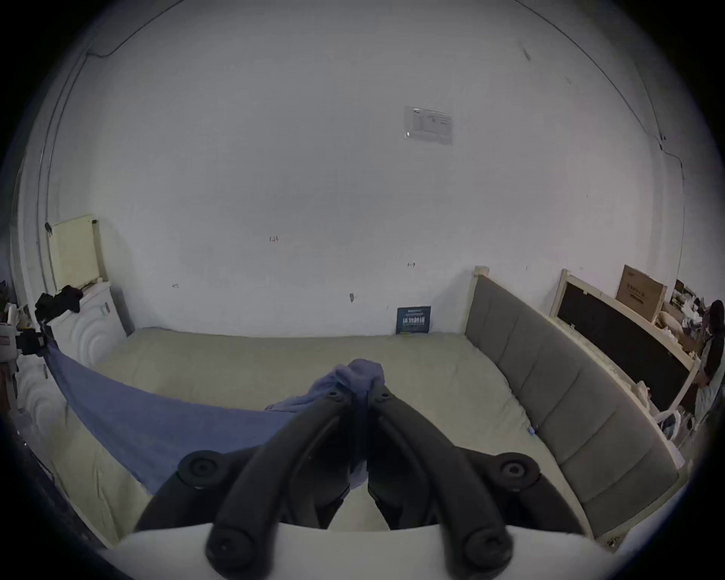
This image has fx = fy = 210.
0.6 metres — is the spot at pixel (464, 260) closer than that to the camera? No.
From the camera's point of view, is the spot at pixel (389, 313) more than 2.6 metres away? No.
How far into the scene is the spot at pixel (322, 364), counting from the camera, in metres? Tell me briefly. 0.821 metres.
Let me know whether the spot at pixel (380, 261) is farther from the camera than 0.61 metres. Yes.
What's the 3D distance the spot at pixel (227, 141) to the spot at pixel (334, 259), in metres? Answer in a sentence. They're about 0.748 metres apart.
